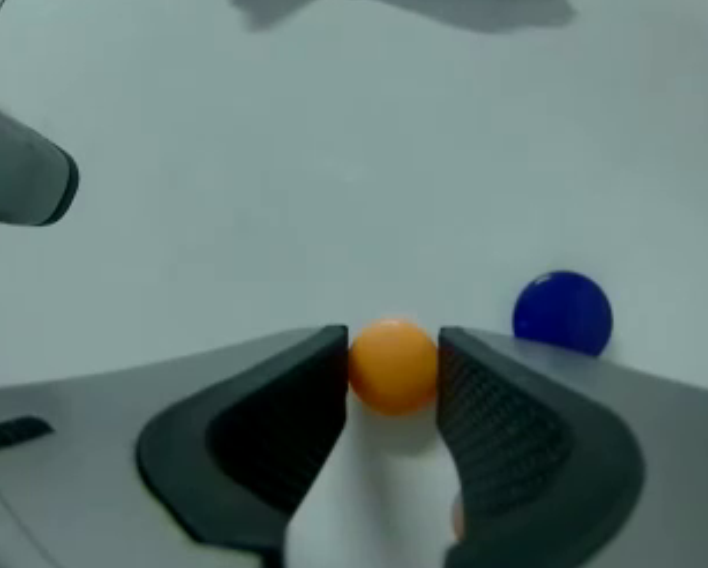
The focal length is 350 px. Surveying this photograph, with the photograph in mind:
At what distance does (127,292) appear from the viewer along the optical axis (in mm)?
172

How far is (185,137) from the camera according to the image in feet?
0.52

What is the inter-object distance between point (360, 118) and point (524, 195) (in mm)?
68

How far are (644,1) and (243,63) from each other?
187 millimetres

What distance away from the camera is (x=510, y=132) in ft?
0.34

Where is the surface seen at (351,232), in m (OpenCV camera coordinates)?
(-0.001, -0.019, 0.127)

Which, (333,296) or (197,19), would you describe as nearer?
(333,296)

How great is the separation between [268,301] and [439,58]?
0.12 meters

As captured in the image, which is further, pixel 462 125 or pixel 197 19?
pixel 197 19

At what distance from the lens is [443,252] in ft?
0.38

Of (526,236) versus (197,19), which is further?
(197,19)

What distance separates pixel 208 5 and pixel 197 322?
0.588 feet

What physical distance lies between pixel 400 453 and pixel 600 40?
0.546 feet

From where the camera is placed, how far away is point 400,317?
121 millimetres

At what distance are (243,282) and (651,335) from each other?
0.15 meters

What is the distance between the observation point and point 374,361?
0.13 meters

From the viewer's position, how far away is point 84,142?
197mm

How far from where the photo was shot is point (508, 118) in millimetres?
104

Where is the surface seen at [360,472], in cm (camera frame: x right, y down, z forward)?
(0.2, 6.8, 12.8)

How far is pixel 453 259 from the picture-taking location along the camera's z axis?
0.11m

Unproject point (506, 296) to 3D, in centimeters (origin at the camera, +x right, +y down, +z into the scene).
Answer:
(4.8, 0.6, 10.9)
